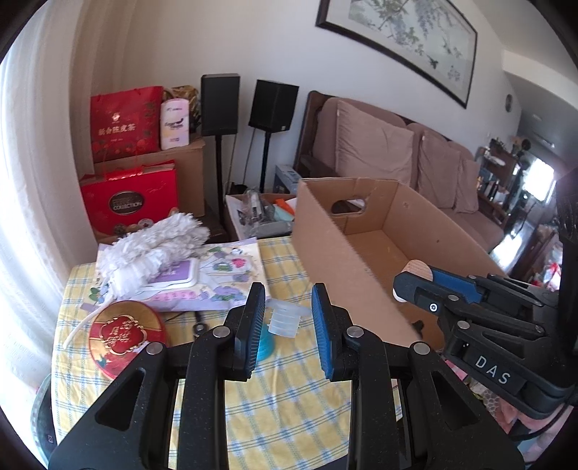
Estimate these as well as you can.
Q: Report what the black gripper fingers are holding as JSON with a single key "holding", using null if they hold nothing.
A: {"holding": null}
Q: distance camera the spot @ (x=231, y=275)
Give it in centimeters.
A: The depth at the spot @ (x=231, y=275) is 32.7 cm.
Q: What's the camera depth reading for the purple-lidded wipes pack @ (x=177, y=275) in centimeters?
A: The depth of the purple-lidded wipes pack @ (x=177, y=275) is 29.6 cm.
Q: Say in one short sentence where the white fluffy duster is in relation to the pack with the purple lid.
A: The white fluffy duster is next to the pack with the purple lid.
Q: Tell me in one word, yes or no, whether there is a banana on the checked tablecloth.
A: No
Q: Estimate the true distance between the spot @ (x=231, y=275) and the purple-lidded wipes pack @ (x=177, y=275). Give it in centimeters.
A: The vector from the spot @ (x=231, y=275) to the purple-lidded wipes pack @ (x=177, y=275) has a length of 8.3 cm.
